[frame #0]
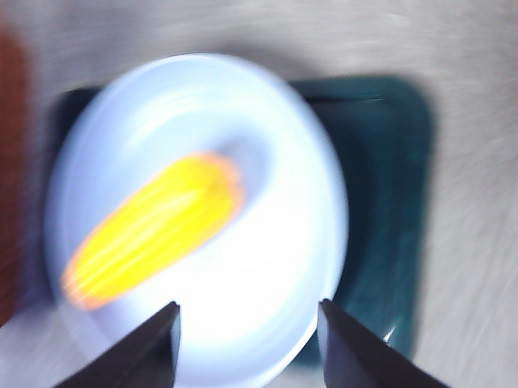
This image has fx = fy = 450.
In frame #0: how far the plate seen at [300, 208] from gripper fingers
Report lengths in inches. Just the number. 5
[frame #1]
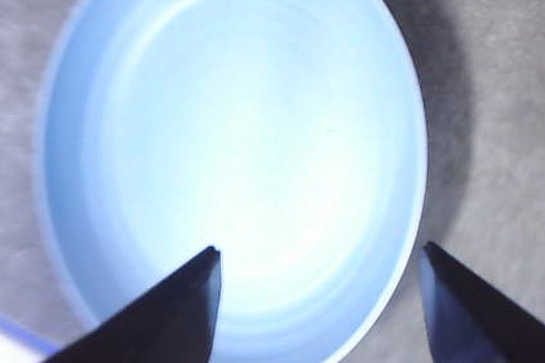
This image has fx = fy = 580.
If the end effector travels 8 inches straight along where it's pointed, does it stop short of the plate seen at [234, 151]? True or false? False.
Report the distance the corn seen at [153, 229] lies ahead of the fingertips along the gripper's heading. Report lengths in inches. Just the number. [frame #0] 5
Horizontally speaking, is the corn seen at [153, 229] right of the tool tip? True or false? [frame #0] False.
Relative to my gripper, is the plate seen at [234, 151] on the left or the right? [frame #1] left
